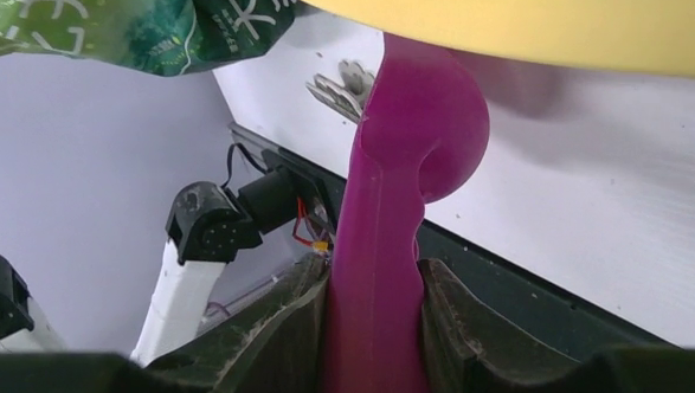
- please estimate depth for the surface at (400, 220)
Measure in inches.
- 4.9 in
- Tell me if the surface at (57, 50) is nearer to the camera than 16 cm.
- no
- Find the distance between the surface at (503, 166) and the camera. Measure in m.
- 0.239 m
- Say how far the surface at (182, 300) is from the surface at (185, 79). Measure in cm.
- 38.2 cm
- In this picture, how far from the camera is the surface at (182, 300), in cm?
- 59.3 cm
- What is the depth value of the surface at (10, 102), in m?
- 0.727 m
